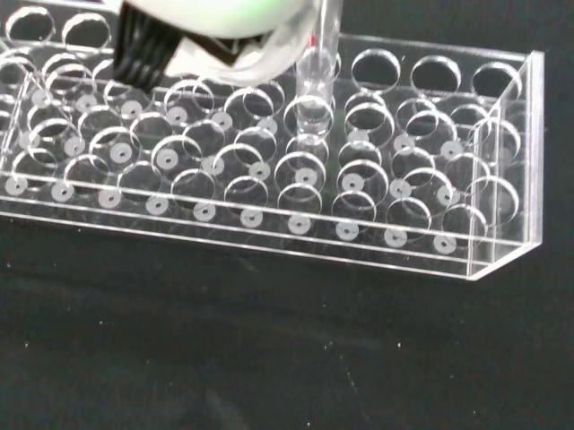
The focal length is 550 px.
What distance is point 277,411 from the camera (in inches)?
9.82

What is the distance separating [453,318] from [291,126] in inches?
4.97

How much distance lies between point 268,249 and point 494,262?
105mm

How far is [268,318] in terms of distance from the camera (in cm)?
26.2

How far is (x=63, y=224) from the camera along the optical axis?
27.5 cm

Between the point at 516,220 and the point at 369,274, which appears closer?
the point at 516,220

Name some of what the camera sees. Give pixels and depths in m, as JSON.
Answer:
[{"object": "rack", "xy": [377, 242], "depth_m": 0.272}, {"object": "test tube", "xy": [317, 75], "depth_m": 0.225}]

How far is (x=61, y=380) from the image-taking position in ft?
0.829

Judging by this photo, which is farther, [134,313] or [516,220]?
[134,313]

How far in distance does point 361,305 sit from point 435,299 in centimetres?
3.6

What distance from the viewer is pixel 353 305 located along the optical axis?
0.265m

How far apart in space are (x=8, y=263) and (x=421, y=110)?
0.729ft

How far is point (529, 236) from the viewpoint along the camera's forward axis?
197mm

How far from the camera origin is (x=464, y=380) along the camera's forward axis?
0.836ft

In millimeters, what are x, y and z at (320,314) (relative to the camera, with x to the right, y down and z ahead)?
(15, 48, 263)

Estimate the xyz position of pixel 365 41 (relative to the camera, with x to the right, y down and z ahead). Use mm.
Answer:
(32, -73, 231)

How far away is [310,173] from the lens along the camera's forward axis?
0.282 meters

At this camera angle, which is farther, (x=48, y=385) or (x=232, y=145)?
(x=232, y=145)
